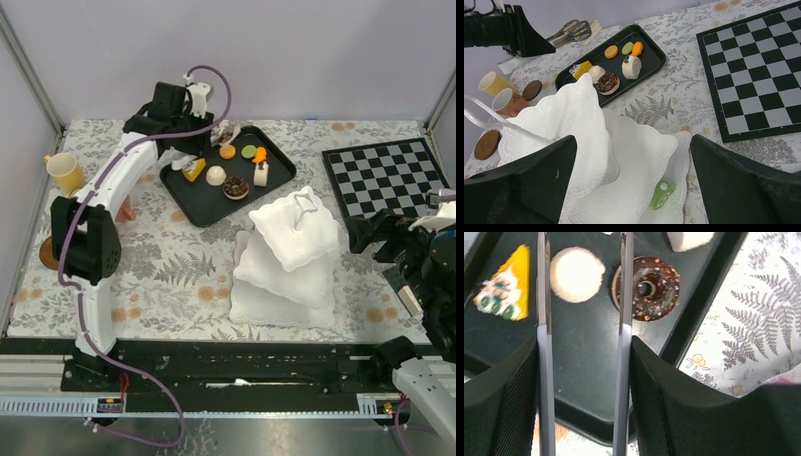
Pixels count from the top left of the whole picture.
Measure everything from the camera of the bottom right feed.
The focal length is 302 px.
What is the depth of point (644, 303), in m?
0.298
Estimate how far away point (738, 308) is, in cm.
33.9
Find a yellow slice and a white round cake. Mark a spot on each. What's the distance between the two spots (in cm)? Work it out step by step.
Yellow slice: pixel (503, 287), depth ≈ 27.9 cm
White round cake: pixel (577, 274), depth ≈ 29.5 cm
Offset in the image plane ≈ 6.9 cm
Depth offset = 29.5 - 27.9 = 1.6 cm
Straight-line distance = sqrt(offset in the image plane^2 + depth offset^2) = sqrt(6.9^2 + 1.6^2) = 7.1 cm
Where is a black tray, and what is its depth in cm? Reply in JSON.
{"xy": [717, 264], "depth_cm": 32.3}
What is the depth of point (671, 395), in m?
0.074
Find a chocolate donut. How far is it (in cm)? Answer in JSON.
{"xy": [648, 288], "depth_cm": 31.6}
